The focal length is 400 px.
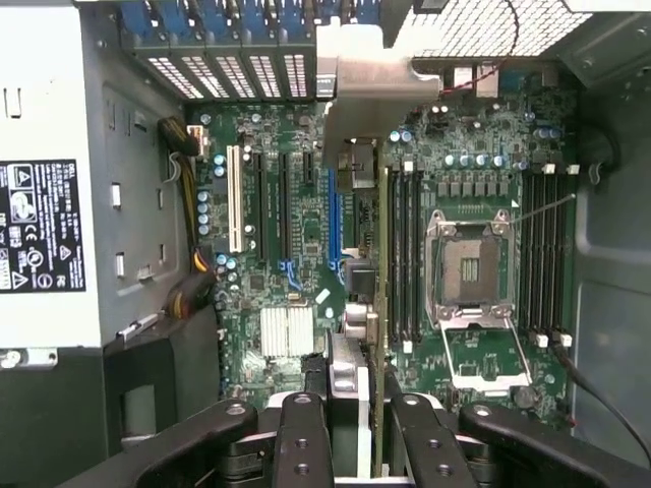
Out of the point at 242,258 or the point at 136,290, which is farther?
the point at 242,258

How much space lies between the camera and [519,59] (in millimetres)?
298

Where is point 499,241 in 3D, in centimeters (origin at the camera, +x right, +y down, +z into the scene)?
(14.9, -0.6, 33.9)

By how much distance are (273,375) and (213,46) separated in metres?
0.257

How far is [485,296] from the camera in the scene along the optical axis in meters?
0.344

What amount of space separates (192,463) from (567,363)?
0.344 metres

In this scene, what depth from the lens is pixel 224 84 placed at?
0.942 feet

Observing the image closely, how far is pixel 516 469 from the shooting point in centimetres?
9.1

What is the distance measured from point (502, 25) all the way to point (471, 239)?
0.162 m

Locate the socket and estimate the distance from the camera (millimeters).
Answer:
(468, 270), 343 millimeters

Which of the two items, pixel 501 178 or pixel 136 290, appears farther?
pixel 501 178

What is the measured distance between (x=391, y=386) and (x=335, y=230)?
0.728ft

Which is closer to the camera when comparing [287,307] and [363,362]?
[363,362]

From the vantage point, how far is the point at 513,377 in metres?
0.305

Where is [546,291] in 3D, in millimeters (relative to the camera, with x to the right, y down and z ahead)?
(192, 37, 343)

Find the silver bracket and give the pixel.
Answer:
[361, 81]

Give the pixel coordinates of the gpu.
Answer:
(359,275)

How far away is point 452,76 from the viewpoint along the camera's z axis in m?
0.308

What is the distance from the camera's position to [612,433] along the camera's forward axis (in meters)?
0.303

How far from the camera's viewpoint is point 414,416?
99 millimetres
